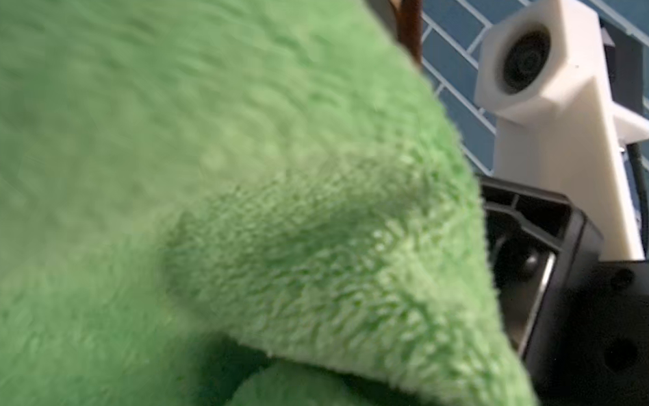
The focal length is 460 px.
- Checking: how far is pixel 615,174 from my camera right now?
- 5.1 in.
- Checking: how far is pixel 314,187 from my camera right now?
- 2.3 in.
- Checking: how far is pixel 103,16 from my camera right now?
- 1.9 in.
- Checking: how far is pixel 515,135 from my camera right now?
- 6.0 in.
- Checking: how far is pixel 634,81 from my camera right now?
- 5.9 in.
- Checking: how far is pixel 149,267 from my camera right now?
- 2.4 in.
